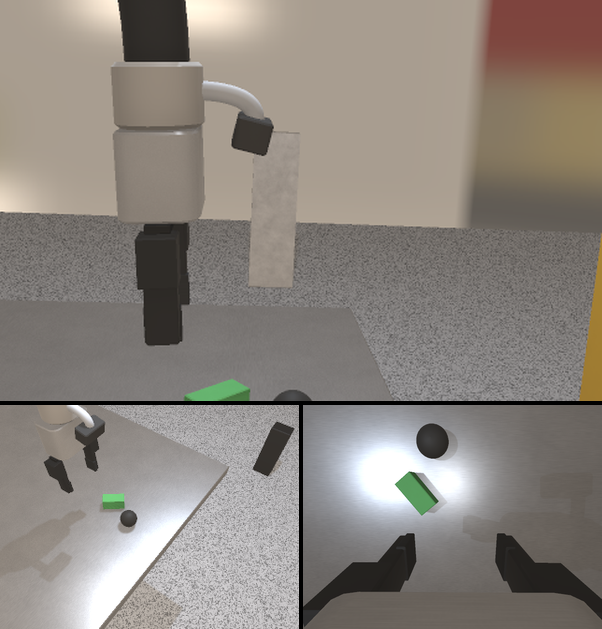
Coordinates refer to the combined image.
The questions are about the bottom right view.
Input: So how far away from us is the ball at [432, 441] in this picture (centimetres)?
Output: approx. 19.3 centimetres
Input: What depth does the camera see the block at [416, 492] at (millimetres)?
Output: approx. 216 millimetres
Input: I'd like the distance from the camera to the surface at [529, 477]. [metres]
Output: approx. 0.234 metres
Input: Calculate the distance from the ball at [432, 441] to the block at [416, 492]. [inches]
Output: approx. 2.5 inches
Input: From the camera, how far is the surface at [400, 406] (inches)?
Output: approx. 8.8 inches
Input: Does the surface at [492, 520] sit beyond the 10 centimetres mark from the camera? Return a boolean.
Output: true
